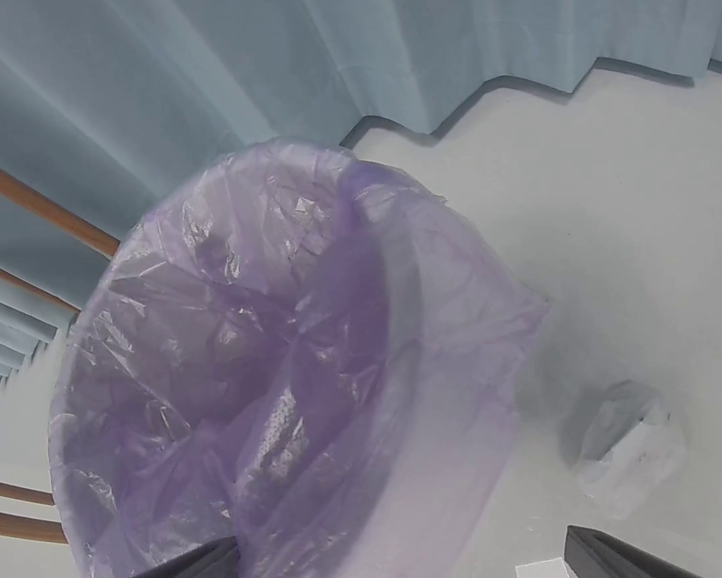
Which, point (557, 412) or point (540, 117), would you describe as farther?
point (540, 117)

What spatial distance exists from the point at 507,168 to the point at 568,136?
0.340ft

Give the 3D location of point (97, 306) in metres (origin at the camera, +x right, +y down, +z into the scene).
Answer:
(-0.163, 0.003, 0.188)

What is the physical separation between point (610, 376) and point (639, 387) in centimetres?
2.9

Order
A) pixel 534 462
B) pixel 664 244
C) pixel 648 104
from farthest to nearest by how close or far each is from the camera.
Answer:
pixel 648 104 > pixel 664 244 > pixel 534 462

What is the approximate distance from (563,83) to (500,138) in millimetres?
128

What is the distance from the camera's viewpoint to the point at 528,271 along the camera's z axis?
338 millimetres

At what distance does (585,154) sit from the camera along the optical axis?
381mm

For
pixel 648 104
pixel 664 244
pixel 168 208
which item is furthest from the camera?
pixel 648 104

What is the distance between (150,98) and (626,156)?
24.40 inches

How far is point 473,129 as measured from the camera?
1.575 ft

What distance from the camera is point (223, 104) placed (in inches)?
19.62

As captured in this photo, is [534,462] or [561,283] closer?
[534,462]

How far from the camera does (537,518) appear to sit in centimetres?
21.7

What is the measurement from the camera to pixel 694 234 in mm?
276

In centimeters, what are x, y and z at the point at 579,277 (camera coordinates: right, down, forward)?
(22.1, -2.2, 31.2)

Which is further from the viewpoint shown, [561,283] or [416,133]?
[416,133]

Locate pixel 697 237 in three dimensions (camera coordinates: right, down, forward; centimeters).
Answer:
(35.9, -8.0, 27.3)

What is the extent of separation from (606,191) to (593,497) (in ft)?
1.112

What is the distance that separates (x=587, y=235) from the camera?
1.082 ft

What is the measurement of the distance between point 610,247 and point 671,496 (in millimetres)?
255

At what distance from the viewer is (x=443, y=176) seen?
453mm

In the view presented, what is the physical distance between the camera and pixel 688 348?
0.230 m
